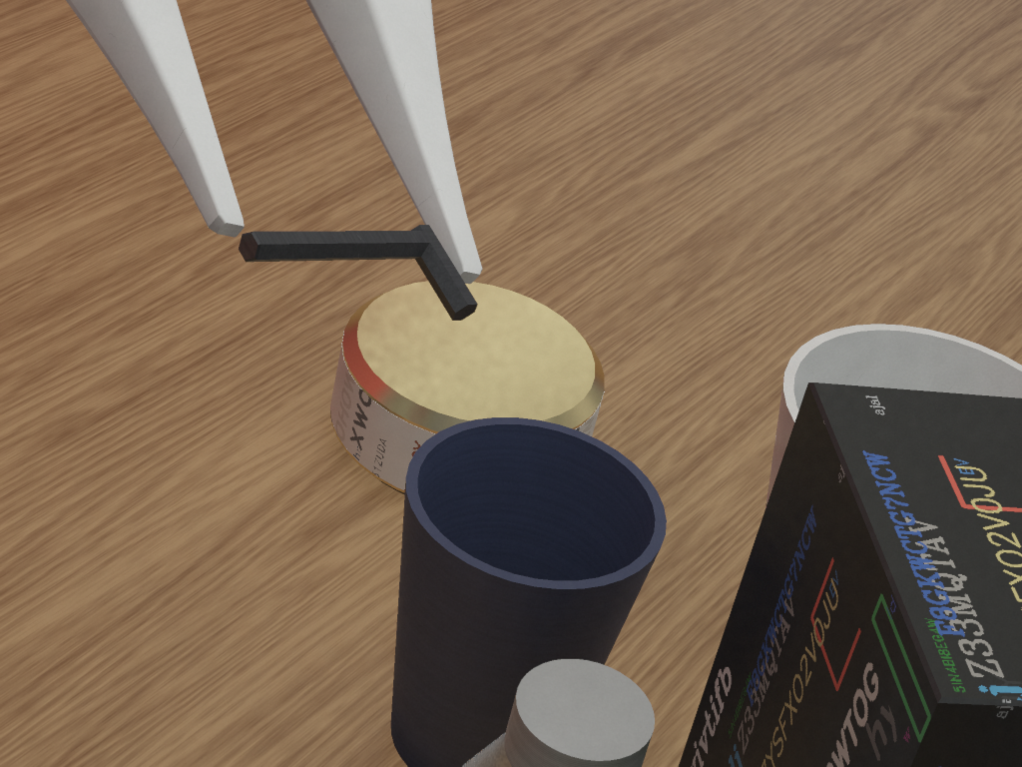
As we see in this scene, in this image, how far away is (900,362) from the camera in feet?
2.160

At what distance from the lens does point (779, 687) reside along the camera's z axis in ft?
1.604

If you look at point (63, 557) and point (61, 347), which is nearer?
point (63, 557)

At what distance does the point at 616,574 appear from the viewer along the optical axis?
1.792 ft

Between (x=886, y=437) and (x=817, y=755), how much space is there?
0.226 ft

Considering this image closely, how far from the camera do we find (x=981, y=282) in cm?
86.9

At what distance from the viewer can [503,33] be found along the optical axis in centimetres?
96.1

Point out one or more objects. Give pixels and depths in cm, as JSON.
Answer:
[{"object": "can", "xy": [455, 373], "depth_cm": 69.0}]

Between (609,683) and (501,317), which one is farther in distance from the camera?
(501,317)

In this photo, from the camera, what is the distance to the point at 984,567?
44.3cm

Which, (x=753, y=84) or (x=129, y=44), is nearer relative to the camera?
(x=129, y=44)

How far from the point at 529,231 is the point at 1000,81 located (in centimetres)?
29.9

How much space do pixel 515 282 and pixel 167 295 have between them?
0.423ft

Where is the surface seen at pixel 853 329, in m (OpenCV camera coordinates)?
(0.101, -0.016, 0.649)

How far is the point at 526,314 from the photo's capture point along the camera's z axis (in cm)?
72.4

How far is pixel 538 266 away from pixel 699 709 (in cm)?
30.2

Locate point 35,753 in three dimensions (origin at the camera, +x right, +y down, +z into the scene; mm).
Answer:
(-124, 97, 577)

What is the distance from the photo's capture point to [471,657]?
0.558 m
